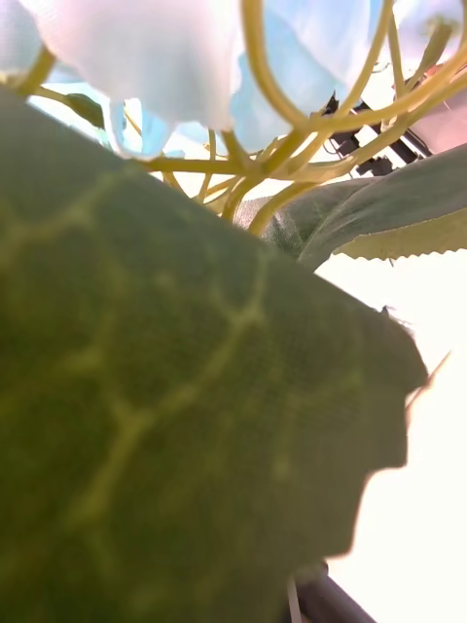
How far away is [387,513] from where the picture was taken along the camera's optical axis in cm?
53.2

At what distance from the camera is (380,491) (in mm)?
569

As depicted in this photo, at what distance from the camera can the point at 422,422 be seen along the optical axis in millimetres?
579

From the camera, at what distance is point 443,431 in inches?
21.14

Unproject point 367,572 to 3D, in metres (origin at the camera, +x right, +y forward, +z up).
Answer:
(0.184, 0.501, -0.345)

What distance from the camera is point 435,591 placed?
416 millimetres

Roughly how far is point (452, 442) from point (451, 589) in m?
0.174

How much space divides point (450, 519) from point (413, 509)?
0.188ft

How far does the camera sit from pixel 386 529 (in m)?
0.518

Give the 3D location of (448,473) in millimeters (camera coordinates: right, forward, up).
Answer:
(284, 490, -208)

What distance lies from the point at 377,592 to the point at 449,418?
0.248 m

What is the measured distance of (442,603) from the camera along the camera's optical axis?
0.404 m

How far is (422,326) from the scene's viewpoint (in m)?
0.680

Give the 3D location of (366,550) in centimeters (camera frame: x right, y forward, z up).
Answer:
(19.1, 52.5, -33.0)

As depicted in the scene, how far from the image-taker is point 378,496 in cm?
56.3
